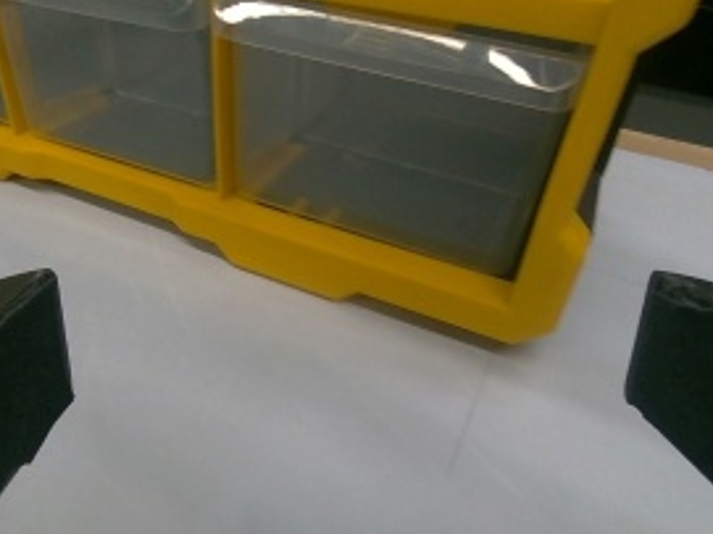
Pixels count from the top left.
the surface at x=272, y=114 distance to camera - 21 cm.
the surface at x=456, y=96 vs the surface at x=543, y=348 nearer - The surface at x=456, y=96.
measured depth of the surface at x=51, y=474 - 16 cm.
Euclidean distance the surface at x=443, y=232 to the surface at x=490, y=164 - 3 cm.
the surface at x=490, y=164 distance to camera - 19 cm.
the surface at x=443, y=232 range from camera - 21 cm.
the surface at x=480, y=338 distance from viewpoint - 22 cm.
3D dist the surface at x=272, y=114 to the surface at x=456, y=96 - 7 cm.
